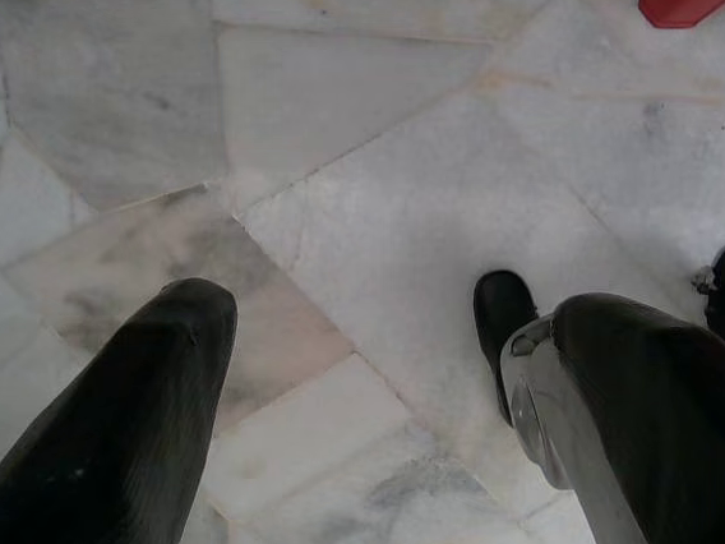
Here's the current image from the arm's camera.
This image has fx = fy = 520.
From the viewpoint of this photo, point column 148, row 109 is 670 mm away.
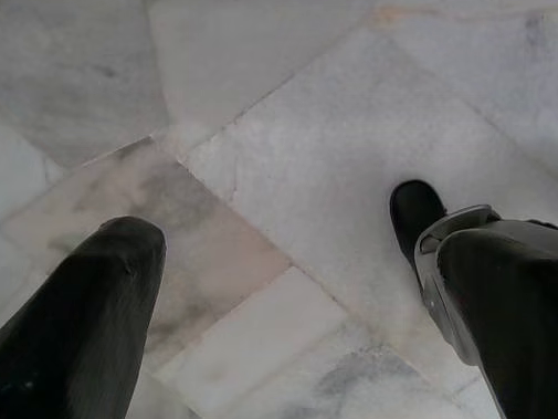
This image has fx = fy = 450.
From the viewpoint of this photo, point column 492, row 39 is 578 mm away.
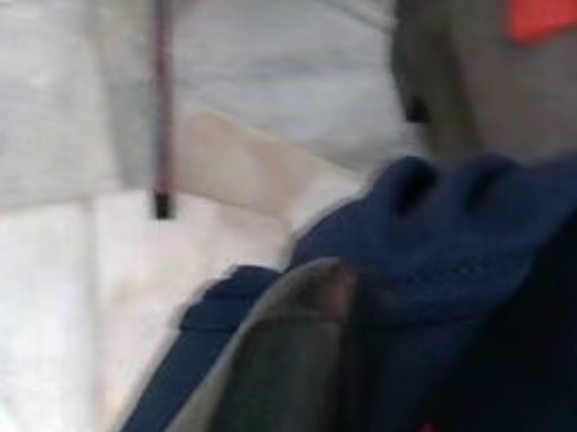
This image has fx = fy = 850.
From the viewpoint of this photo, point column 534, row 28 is 783 mm away.
